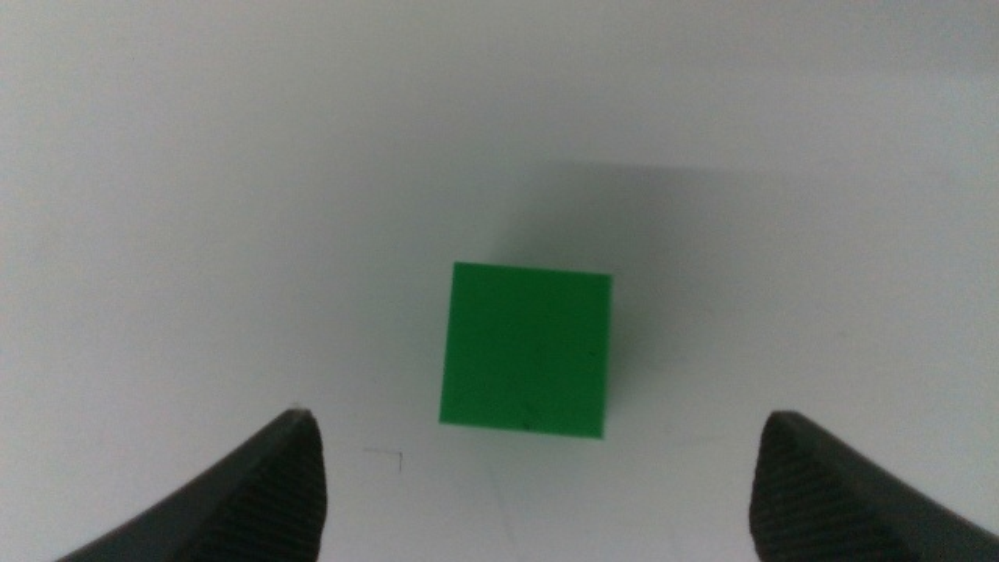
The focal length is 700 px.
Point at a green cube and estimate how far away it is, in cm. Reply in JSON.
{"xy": [525, 347], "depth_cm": 21.3}
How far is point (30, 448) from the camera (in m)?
0.261
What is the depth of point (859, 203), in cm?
25.7
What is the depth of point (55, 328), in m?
0.266
